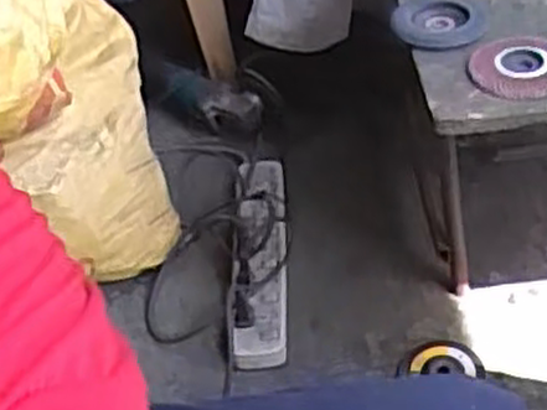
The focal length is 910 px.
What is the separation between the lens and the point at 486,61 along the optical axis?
30.98 inches

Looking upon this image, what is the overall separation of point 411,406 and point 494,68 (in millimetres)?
465

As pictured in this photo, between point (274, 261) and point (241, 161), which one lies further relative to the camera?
point (241, 161)

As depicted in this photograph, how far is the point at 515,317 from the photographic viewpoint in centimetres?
109.8

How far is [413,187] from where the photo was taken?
4.070ft

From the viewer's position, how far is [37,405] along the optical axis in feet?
0.931

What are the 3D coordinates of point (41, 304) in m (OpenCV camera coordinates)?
(-0.073, 0.032, 0.316)

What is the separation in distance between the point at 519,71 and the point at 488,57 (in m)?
0.031

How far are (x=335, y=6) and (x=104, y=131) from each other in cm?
37.0

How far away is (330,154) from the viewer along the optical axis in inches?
52.58

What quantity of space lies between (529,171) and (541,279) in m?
0.161

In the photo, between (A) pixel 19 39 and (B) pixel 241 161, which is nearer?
(A) pixel 19 39

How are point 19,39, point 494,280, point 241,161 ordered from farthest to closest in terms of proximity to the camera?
point 241,161
point 494,280
point 19,39

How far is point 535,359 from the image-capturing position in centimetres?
105.3

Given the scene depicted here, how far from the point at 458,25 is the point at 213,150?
1.907 ft

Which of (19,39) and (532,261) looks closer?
(19,39)

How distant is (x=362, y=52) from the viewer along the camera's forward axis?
4.921 ft

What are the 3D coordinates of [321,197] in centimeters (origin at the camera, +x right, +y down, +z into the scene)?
(7.2, -1.1, 133.4)

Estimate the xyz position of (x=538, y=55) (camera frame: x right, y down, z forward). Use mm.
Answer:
(235, -134, 784)

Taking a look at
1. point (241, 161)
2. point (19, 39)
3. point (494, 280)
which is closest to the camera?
point (19, 39)

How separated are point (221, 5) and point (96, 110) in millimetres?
317

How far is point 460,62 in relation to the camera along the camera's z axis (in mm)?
822

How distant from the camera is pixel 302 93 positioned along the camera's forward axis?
1.413 metres
